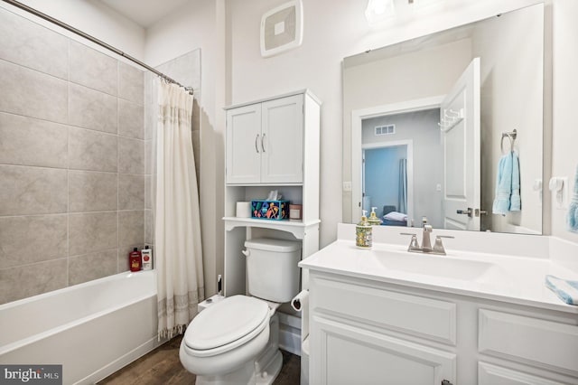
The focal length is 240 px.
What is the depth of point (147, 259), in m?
2.223
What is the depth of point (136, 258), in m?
2.191
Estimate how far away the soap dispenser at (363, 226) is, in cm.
130.7
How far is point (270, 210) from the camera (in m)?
1.664
